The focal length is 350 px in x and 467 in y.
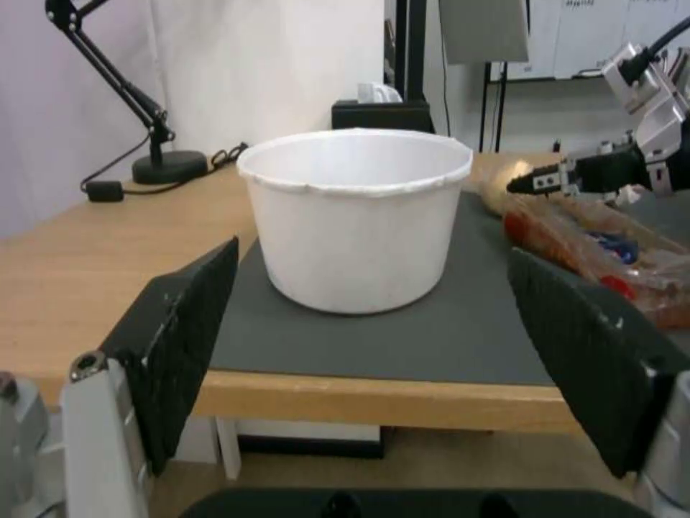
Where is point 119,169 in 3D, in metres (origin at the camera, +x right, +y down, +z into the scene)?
(-0.570, -0.168, 0.865)

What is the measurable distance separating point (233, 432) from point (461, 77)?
2611mm

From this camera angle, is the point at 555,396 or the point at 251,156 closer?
the point at 555,396

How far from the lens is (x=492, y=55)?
5.789 ft

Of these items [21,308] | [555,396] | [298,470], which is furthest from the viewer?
[298,470]

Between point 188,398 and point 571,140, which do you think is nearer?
point 188,398

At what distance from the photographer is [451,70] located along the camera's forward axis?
277.9 cm

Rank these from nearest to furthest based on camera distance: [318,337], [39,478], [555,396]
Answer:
1. [39,478]
2. [555,396]
3. [318,337]

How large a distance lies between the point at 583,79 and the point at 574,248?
3147 mm

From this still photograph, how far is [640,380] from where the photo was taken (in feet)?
0.239

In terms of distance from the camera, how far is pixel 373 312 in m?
0.306

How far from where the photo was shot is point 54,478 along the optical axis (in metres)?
0.067

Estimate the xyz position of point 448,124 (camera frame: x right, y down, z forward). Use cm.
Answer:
(85.3, -83.8, 290.2)

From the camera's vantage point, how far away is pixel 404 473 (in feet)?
3.686

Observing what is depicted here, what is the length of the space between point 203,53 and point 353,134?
0.564 m

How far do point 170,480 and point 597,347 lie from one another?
4.347ft

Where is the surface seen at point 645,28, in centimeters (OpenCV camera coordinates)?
(220.5, -127.5, 256.3)

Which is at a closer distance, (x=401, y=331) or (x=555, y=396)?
(x=555, y=396)

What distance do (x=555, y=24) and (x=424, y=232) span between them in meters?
2.999

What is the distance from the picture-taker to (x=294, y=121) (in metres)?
0.844

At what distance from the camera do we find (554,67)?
2622 mm

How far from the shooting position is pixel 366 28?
2.538ft

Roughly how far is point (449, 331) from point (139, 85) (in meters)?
0.850
